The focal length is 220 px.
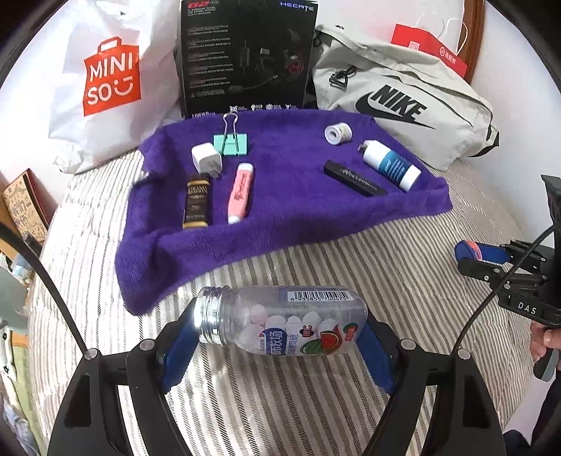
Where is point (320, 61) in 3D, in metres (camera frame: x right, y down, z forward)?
(0.078, -0.324, 0.276)

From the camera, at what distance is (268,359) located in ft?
0.43

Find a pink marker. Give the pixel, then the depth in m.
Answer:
[240,193], 0.193 m

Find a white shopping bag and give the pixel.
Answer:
(105, 81)

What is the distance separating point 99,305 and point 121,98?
0.808ft

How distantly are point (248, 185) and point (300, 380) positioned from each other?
173 millimetres

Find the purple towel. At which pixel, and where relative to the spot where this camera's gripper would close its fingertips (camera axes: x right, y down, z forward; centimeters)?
[288,225], offset (0.8, -4.8, 2.6)

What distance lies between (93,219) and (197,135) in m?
0.17

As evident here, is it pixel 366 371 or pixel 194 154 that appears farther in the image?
pixel 194 154

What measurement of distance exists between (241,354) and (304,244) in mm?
104

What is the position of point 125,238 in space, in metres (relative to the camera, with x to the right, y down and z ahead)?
(-0.108, -0.003, 0.125)

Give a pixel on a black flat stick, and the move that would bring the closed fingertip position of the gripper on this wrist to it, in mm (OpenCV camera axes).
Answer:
(354, 178), offset (87, -108, 94)

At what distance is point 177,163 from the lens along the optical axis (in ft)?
0.73

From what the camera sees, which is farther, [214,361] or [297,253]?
[297,253]

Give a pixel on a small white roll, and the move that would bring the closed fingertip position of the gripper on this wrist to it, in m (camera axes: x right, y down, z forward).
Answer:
[337,133], offset (0.086, -0.190, 0.139)

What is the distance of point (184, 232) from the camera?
0.451 feet

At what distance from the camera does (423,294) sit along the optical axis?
164 millimetres

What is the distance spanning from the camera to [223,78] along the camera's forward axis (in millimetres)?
260

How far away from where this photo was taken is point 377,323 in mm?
87

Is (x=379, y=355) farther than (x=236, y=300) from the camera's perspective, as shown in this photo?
No

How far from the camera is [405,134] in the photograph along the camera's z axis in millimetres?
293

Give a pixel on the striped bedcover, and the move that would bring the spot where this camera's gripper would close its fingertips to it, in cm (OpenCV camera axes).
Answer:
[281,403], offset (0.3, 7.0, -1.9)

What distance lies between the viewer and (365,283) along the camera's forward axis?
168 millimetres
